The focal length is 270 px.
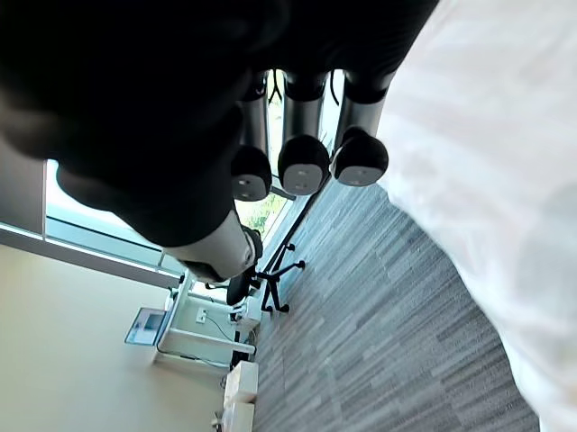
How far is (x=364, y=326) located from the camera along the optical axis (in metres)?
1.382

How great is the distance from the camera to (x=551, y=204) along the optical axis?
0.221 metres

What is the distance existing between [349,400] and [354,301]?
18.68 inches

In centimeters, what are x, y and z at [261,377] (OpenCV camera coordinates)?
(-16.0, 124.7, 224.6)

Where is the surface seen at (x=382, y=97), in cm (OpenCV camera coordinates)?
(4.2, -5.3, 11.2)

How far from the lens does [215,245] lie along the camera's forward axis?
3.80 inches

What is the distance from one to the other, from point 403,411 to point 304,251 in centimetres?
136.8

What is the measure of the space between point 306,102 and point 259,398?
2517mm

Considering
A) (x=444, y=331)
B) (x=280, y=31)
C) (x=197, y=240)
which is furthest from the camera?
(x=444, y=331)

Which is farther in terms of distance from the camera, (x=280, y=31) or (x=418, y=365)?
(x=418, y=365)

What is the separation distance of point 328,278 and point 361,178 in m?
1.762

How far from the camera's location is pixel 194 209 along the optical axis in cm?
7.7

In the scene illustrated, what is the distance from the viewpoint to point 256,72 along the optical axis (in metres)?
0.075

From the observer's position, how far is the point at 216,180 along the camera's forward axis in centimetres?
7.4

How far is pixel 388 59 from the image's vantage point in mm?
78

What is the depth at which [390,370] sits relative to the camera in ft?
3.818

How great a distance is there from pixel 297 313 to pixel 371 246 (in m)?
0.867

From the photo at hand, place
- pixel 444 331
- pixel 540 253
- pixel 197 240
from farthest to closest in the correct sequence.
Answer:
pixel 444 331 > pixel 540 253 > pixel 197 240

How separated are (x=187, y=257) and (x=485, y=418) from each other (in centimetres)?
111.1

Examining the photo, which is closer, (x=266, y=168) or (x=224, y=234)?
(x=224, y=234)

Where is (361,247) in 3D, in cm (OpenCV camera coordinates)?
(47.6, 12.6, 160.5)

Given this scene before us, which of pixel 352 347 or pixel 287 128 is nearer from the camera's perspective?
pixel 287 128

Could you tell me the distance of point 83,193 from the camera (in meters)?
0.065
